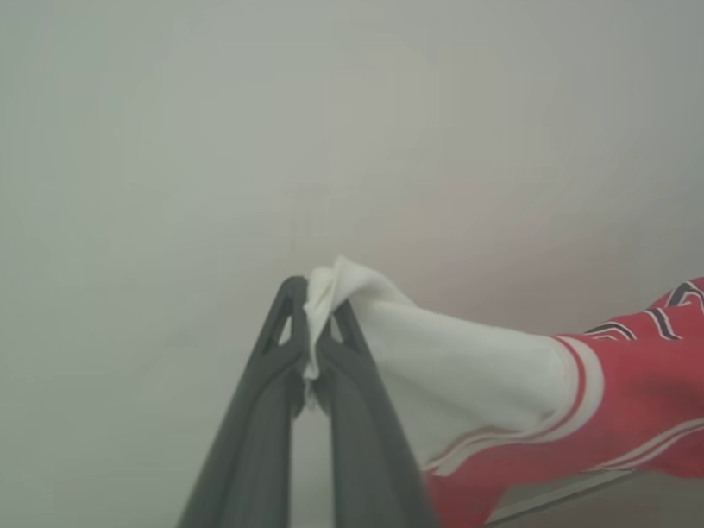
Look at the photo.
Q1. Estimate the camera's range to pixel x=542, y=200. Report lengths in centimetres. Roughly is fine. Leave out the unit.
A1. 37

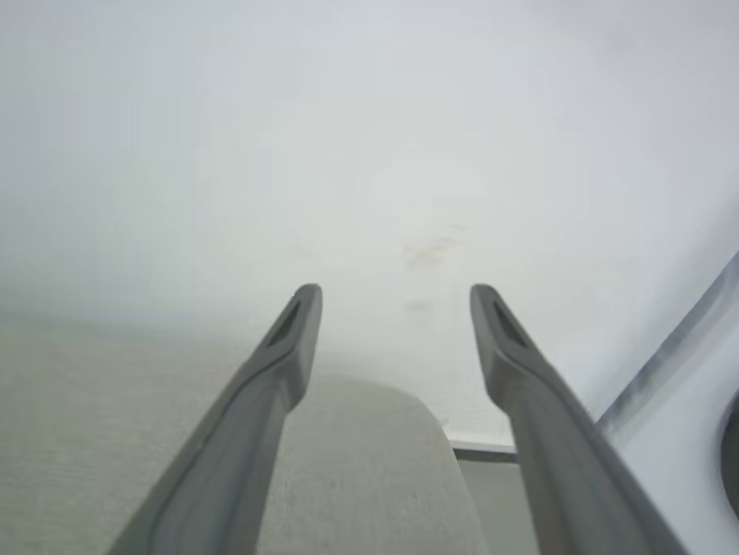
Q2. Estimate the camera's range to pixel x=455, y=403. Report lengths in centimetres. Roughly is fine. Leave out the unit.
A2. 69

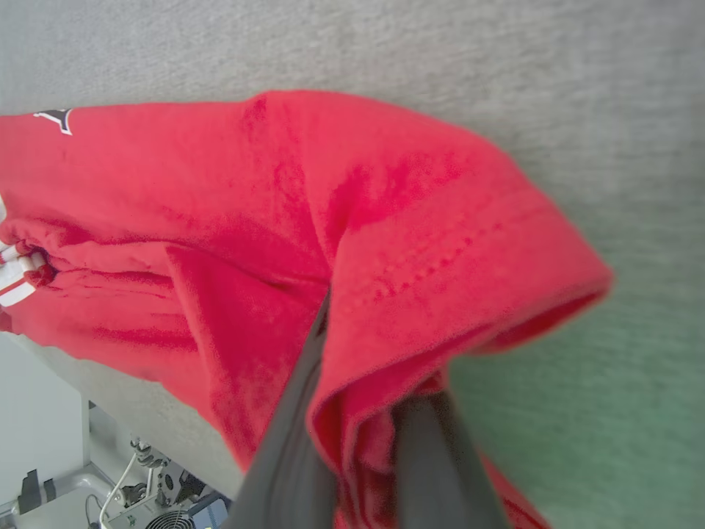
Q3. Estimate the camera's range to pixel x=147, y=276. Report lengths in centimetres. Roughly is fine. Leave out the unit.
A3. 17

